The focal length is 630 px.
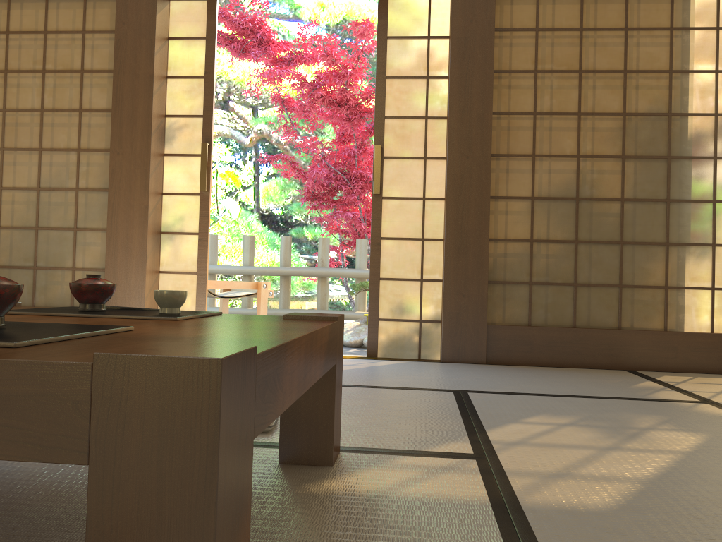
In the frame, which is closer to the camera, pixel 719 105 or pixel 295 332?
pixel 295 332

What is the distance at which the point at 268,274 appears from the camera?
645 centimetres

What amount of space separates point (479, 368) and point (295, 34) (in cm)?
818

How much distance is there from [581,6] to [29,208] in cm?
360

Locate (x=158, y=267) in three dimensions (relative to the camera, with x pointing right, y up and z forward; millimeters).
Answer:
(-1283, 25, 3957)

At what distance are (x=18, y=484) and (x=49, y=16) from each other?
3.64 metres

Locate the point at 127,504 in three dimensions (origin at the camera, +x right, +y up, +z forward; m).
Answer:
(-0.23, -0.23, 0.60)

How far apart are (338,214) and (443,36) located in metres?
2.76

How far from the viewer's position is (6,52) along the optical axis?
399 centimetres

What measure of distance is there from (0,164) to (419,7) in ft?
9.27

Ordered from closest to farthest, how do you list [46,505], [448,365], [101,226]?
[46,505]
[448,365]
[101,226]

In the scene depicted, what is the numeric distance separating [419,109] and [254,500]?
10.0ft

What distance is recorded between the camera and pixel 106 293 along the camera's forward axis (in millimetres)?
1403

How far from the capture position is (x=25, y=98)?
398cm

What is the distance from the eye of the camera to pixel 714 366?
138 inches

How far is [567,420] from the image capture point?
2063 mm

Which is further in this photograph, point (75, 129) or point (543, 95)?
point (75, 129)

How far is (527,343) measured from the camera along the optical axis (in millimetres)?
3610

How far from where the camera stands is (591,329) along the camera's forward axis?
3579mm

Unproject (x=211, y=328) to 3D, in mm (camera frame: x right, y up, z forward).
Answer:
(-264, -101, 1101)

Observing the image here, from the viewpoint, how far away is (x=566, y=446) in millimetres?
1721

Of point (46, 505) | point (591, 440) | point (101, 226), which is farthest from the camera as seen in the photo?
point (101, 226)

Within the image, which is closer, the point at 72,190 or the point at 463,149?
the point at 463,149
